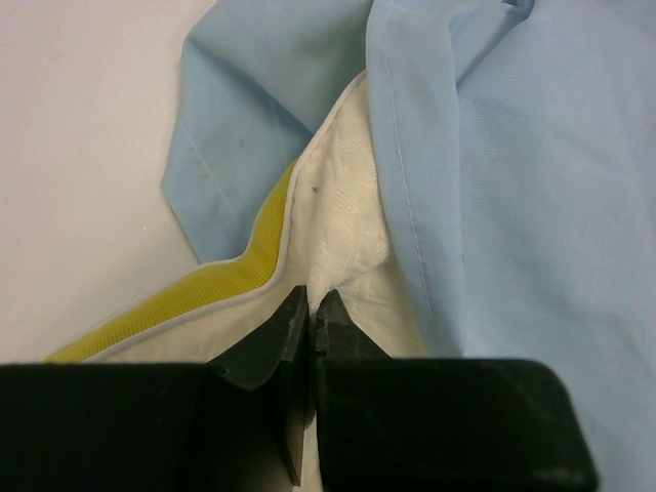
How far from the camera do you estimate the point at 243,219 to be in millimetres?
226

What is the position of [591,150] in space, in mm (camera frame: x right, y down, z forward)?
(146, -57, 221)

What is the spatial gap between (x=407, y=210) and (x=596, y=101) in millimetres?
158

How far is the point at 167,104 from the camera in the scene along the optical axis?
221 mm

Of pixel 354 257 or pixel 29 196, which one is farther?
pixel 29 196

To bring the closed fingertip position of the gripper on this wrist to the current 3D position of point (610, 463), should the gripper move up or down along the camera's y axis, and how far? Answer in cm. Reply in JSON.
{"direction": "down", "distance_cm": 10.2}

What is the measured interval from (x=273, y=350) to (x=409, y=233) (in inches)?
3.29

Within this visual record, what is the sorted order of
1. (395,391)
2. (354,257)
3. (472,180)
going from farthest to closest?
1. (472,180)
2. (354,257)
3. (395,391)

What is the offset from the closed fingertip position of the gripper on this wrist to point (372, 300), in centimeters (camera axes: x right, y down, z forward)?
(2.3, 0.4, 1.4)

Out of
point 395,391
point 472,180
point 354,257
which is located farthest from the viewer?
point 472,180

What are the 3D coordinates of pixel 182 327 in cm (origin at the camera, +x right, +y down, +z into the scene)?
(-5.6, 2.9, 15.0)

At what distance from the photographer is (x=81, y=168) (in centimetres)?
21.3

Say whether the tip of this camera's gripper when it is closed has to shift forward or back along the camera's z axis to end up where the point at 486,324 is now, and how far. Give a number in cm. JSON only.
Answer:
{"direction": "forward", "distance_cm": 6.0}

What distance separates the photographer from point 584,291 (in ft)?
0.71

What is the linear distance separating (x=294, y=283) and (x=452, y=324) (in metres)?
0.07

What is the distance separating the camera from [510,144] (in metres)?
0.21

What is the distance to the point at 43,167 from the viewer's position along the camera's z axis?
0.688 ft

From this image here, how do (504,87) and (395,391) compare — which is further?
(504,87)

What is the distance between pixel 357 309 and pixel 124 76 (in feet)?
0.59

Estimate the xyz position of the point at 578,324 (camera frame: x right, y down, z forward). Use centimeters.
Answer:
(13.6, 4.0, 21.8)

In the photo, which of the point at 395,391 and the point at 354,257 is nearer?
the point at 395,391

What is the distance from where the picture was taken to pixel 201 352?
14.9 centimetres

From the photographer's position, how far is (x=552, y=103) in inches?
8.55

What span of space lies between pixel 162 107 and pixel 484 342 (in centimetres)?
21.6

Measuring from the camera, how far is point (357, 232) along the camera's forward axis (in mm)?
147

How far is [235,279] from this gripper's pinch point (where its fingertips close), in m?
0.03

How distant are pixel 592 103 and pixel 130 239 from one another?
270 millimetres
